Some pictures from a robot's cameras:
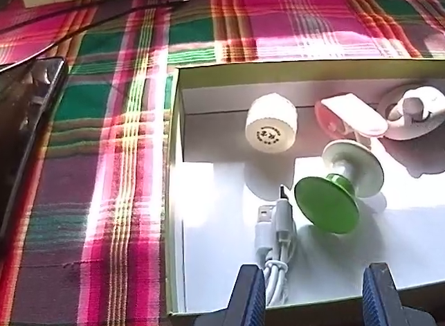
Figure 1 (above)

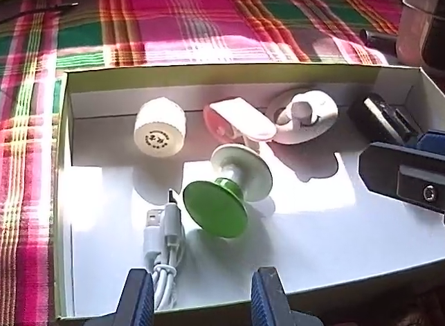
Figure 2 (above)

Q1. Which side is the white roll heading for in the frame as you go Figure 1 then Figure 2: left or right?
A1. left

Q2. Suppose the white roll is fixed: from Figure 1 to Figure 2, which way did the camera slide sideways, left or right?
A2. right

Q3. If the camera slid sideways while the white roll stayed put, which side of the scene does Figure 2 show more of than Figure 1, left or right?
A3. right

